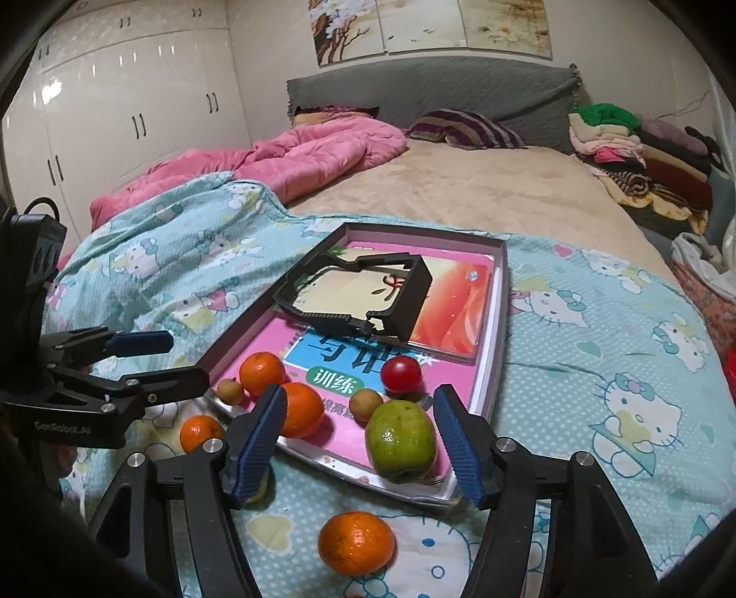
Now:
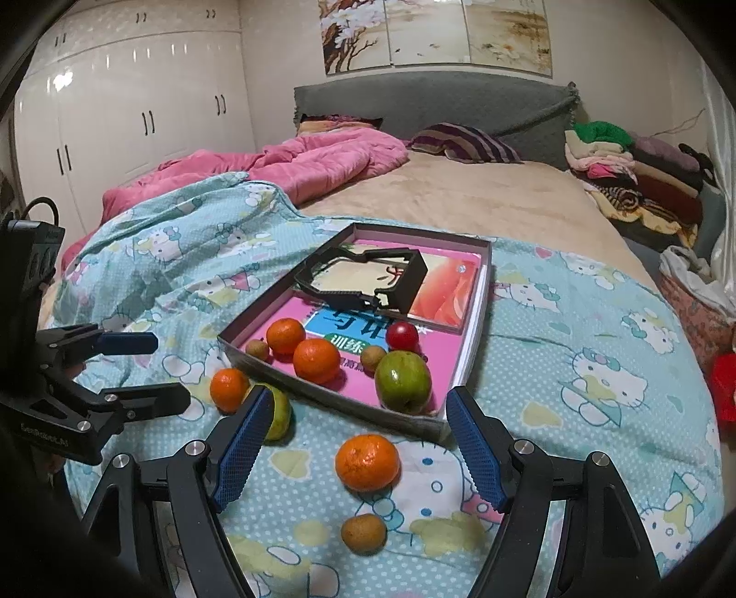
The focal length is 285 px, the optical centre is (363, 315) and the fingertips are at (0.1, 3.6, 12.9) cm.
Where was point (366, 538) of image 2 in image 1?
out of view
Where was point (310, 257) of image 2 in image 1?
[293, 269]
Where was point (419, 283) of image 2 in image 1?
[422, 297]
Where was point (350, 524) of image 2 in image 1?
out of view
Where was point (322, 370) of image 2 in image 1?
[304, 422]
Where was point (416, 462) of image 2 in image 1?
[414, 542]
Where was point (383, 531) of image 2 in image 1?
out of view
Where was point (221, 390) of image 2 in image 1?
[190, 443]
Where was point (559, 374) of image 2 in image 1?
[589, 413]
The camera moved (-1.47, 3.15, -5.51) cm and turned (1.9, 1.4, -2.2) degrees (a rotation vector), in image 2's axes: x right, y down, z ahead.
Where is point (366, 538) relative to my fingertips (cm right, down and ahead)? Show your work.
Same point in image 1: out of view, so can't triangulate
Estimated depth: about 12.9 cm
Right of the camera: about 0.2 cm
Down from the camera: about 13.1 cm
From the fingertips = (right, down, depth) - fingertips = (0.2, 13.1, 12.9) - (0.1, 3.6, 12.9) = (0.1, 9.5, 0.0) cm
Between the fingers? no
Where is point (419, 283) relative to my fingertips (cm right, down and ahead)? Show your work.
Same point in image 1: (422, 297)
Lens distortion: small
Without the rotation = (422, 297) rotated by (-1.9, -1.4, 2.2) degrees = (415, 309)
Shift in y = 309 - 283 = 26 px
Pixels from centre = 309 - 315 = -6 px
Depth = (focal length * move down - pixels from centre * move ahead) / shift = (285 * 3.15 - (-6) * (-5.51)) / 26 = (897.75 - 33.06) / 26 = 864.69 / 26 = 33.3 cm
Right of the camera: about 6.7 cm
Down from the camera: about -3.8 cm
From the fingertips = (right, down, depth) - fingertips = (6.7, -3.8, 33.3) - (0.1, 3.6, 12.9) = (6.6, -7.4, 20.4) cm
Between the fingers? no
